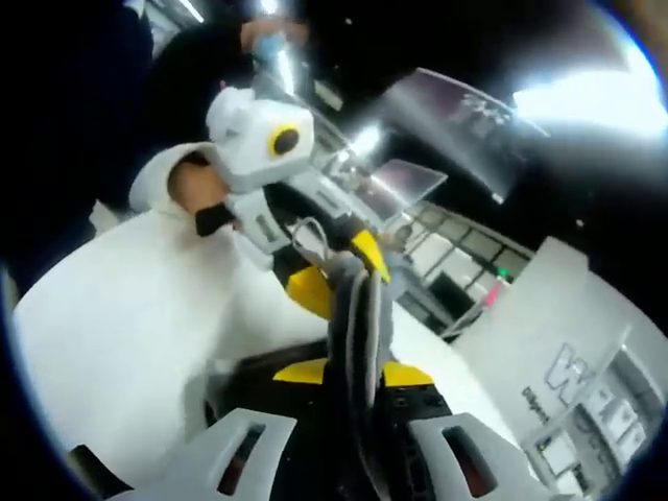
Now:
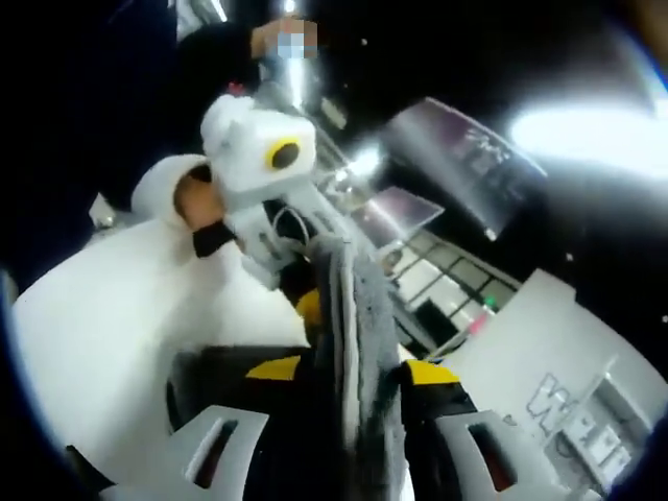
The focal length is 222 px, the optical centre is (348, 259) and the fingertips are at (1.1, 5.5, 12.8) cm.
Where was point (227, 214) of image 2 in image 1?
[229, 196]
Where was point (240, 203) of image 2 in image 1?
[244, 185]
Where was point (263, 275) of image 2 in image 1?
[258, 255]
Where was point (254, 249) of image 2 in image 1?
[250, 230]
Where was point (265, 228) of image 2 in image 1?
[264, 210]
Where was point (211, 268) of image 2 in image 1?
[217, 250]
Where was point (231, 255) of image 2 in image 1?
[234, 236]
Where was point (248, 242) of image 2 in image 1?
[246, 223]
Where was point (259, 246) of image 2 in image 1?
[256, 228]
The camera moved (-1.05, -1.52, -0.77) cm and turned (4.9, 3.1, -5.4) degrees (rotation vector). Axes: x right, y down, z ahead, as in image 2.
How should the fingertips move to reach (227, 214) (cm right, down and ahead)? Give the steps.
Match in image 1: (229, 196)
Lens distortion: too large to triangulate
Depth by eye ~ 14.3 cm
Right of the camera ~ -8.9 cm
Down from the camera ~ -3.3 cm
Offset = (right, down, depth) - fingertips = (-8.9, -3.3, 14.3) - (1.1, 5.5, 12.8) = (-10.0, -8.8, 1.5) cm
Would closing now pinch that exact spot? no
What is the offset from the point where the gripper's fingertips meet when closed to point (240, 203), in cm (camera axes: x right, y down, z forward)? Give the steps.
Match in image 1: (244, 185)
Lens distortion: too large to triangulate
Depth by eye ~ 13.9 cm
Right of the camera ~ -7.6 cm
Down from the camera ~ -4.0 cm
Offset = (right, down, depth) - fingertips = (-7.6, -4.0, 13.9) - (1.1, 5.5, 12.8) = (-8.7, -9.5, 1.1) cm
Would closing now pinch that exact spot? no
